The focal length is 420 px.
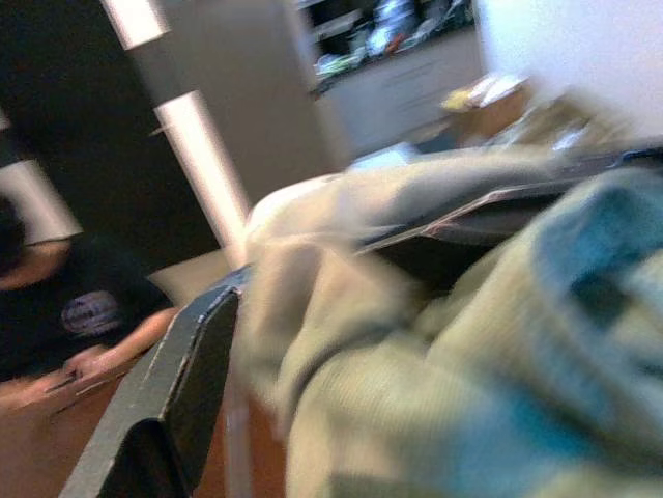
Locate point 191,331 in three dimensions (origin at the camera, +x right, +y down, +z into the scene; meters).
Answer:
(-0.027, 0.016, 0.083)

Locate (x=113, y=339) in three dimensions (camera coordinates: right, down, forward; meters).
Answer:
(-0.498, 0.206, 0.975)

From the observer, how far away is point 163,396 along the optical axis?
7.0cm

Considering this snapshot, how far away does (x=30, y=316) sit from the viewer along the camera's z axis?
0.942 m

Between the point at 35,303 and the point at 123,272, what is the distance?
18.8cm

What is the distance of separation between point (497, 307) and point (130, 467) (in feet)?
0.201

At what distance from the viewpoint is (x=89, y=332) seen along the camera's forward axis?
963 millimetres

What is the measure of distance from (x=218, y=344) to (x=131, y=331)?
101.5cm

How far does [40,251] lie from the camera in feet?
3.030

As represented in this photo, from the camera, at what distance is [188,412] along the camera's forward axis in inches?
2.95

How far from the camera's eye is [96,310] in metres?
0.966

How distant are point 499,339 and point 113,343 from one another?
1.072 metres

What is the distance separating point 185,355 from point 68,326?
105.2 cm

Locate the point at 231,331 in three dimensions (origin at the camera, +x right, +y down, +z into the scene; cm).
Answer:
(-2.2, 1.8, 9.5)

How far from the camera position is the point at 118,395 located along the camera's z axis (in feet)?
0.237

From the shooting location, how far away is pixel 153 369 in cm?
7.6

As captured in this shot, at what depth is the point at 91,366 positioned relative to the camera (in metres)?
0.923
